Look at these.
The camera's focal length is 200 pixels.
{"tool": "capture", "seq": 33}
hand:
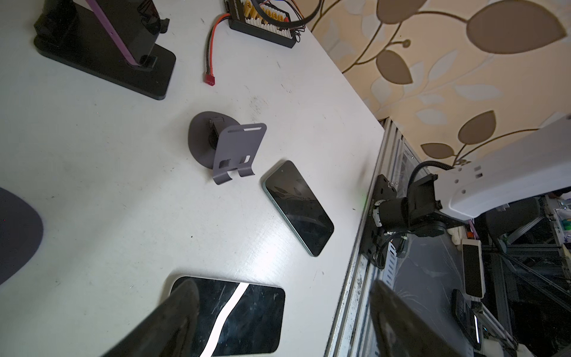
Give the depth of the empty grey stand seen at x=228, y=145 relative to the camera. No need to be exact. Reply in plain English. Roughly 224 mm from the viewpoint.
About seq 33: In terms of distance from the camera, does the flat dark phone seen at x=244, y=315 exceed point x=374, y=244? no
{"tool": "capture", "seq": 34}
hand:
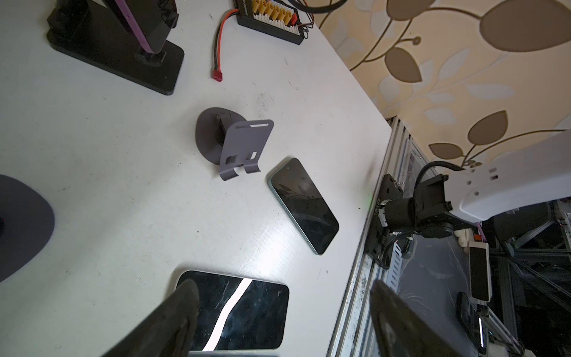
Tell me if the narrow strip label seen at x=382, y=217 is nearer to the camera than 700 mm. yes
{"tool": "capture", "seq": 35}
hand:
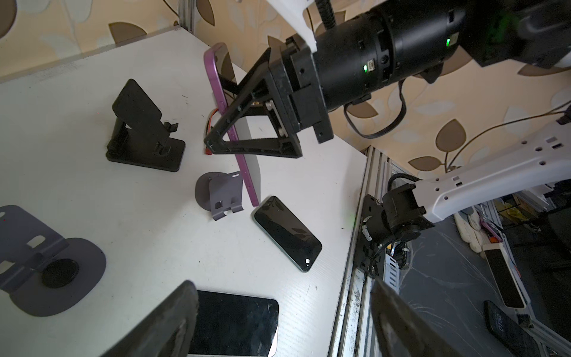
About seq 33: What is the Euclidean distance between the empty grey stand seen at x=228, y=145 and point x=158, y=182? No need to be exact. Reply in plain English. Straight line: 93 mm.
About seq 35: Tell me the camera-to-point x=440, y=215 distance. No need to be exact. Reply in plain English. The depth is 350 mm.
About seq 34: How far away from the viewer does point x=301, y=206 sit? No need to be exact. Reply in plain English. 321 mm or so.
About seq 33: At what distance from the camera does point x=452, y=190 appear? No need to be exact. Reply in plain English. Around 300 mm.
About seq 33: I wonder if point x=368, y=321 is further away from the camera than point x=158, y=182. yes
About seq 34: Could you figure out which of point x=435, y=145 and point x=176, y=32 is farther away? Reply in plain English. Point x=435, y=145, by depth.
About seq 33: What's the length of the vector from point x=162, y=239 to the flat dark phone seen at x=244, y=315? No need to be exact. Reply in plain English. About 128 mm, straight-line.
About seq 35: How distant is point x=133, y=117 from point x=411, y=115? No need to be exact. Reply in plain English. I'd say 669 mm.
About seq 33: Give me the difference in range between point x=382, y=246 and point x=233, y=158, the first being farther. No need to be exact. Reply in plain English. Point x=382, y=246 is farther by 145 mm.
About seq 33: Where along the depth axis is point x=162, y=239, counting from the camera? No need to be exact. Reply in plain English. About 220 mm.
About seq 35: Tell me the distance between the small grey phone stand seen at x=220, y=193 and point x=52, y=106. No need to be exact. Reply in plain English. It comes to 342 mm.
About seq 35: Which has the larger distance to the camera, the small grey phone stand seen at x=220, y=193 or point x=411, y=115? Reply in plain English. point x=411, y=115
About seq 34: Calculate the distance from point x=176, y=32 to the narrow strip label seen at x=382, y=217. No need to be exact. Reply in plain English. Close to 464 mm.
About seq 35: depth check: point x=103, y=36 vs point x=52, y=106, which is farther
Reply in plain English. I'd go with point x=103, y=36.
